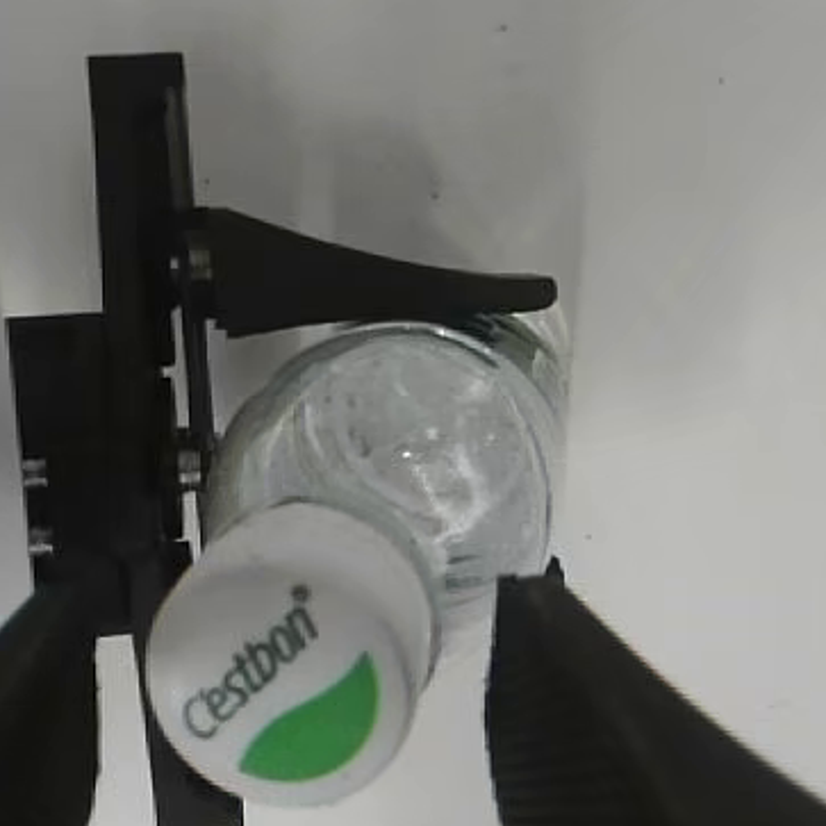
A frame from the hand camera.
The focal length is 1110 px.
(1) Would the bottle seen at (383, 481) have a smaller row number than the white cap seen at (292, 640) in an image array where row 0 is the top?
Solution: yes
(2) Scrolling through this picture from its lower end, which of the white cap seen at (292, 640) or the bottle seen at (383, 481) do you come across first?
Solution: the white cap
